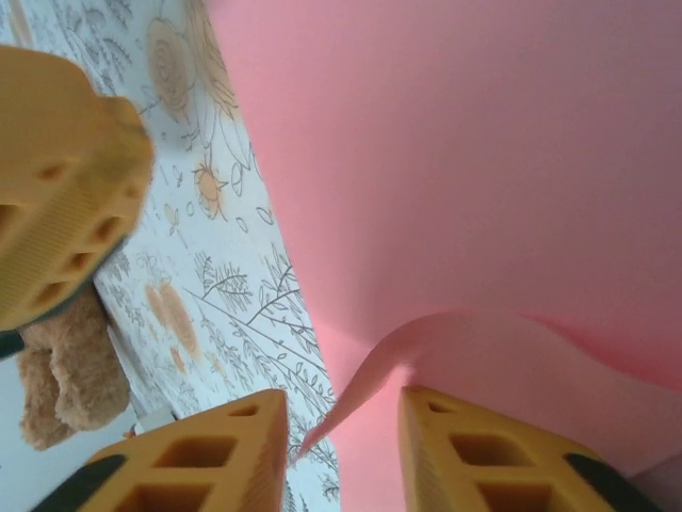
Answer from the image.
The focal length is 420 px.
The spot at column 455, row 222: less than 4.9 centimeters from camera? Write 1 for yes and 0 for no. 0
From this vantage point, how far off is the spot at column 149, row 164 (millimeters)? About 102 millimeters from the camera.
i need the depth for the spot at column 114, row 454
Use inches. Approximately 2.5 inches.
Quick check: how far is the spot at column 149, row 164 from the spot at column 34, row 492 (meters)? Looks like 0.734 meters.
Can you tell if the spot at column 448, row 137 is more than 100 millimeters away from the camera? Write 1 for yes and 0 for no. 0
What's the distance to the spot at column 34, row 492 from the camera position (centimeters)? Depth: 60.1 centimeters.
